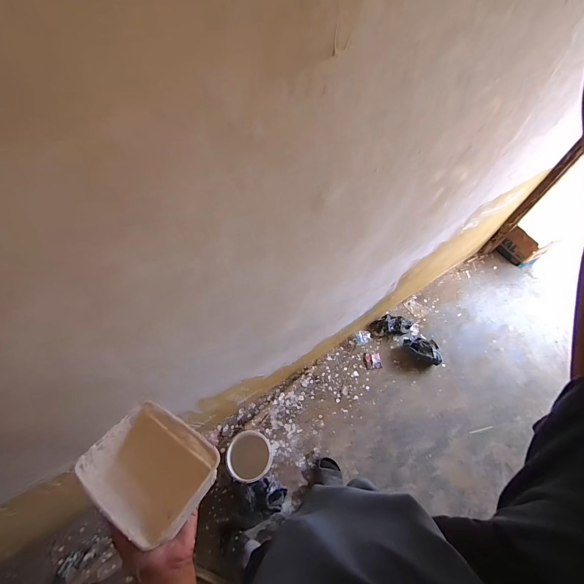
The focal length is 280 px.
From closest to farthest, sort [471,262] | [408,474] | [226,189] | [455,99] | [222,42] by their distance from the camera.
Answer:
[222,42], [226,189], [455,99], [408,474], [471,262]

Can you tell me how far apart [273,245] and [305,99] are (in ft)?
0.84

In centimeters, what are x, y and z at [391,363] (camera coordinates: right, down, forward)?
(51.5, 37.2, 147.5)

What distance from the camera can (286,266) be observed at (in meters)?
0.65

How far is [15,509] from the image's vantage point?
101.2cm

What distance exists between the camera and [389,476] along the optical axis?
4.020 feet

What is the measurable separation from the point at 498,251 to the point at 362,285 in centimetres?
136.1

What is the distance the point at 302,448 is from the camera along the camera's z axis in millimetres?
1274

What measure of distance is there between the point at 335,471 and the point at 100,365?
3.463ft

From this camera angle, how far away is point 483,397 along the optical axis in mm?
1438

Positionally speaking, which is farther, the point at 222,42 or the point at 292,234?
the point at 292,234

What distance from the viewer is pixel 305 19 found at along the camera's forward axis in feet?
0.96

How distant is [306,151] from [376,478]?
52.77 inches

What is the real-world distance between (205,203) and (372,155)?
0.32 m

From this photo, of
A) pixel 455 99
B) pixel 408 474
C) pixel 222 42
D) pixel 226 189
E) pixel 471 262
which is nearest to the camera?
pixel 222 42

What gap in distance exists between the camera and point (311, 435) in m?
1.30

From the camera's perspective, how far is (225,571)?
1.05 m

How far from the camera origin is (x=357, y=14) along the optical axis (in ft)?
1.04

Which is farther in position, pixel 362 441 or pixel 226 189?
pixel 362 441

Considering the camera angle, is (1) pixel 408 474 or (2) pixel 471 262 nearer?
(1) pixel 408 474

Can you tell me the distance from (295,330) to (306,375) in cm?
52.2

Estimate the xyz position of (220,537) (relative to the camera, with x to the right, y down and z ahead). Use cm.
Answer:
(-27.4, 94.7, 109.6)

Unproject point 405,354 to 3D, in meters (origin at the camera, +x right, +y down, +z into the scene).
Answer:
(0.592, 0.326, 1.481)
